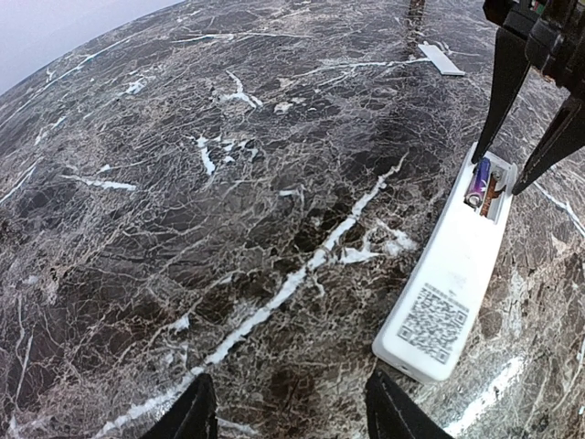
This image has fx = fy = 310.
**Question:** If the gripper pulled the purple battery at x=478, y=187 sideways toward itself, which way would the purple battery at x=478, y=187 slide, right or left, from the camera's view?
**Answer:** left

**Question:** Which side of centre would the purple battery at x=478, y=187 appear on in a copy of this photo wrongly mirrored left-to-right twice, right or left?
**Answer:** right

